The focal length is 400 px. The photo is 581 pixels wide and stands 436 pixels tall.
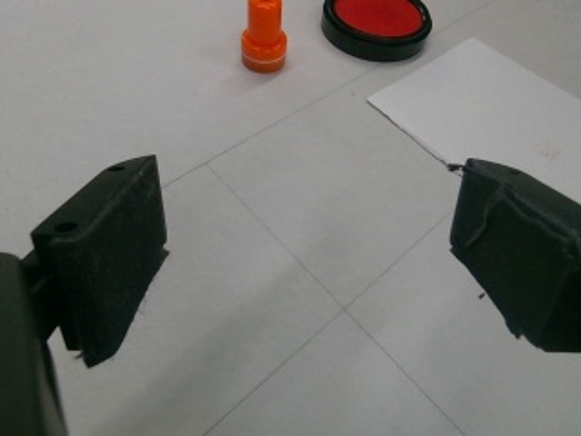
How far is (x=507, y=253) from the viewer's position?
86 mm

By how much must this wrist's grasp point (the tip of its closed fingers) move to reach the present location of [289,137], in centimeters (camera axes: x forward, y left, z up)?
(9.0, 0.3, 3.6)

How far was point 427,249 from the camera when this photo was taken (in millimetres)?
169

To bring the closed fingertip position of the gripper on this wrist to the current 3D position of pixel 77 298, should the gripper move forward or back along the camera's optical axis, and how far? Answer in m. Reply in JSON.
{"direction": "back", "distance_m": 0.036}

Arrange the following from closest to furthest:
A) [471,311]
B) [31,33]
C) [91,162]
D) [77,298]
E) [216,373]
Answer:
[77,298] < [216,373] < [471,311] < [91,162] < [31,33]

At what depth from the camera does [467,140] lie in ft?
0.683

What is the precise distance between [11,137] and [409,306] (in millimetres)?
193

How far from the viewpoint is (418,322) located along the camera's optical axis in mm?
151

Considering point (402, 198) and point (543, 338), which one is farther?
point (402, 198)

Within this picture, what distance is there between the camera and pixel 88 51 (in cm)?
22.0

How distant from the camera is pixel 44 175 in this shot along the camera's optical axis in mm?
171

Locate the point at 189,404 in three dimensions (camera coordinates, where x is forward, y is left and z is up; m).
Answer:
(0.127, 0.033, -0.061)

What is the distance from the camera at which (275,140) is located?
195 mm

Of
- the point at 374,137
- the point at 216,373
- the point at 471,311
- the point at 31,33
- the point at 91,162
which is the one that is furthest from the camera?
the point at 31,33

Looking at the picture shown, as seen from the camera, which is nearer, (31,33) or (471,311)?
(471,311)

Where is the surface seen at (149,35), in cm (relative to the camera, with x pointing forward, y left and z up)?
(23.3, 8.4, 10.9)

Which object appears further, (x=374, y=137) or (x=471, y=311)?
(x=374, y=137)

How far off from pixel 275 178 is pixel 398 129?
0.245 ft

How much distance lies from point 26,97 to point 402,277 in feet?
0.661

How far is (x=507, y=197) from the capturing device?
0.087 m

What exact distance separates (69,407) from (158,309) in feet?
0.131

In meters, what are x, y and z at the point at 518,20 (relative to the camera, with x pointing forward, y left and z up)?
(0.280, -0.161, 0.140)

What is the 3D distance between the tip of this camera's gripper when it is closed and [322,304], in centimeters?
5.8

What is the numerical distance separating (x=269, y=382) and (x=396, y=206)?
0.311 ft

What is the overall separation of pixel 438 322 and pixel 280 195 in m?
0.083

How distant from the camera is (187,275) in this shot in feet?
0.497

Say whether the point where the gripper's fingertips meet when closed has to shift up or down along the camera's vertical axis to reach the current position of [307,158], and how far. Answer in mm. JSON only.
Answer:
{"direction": "up", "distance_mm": 24}
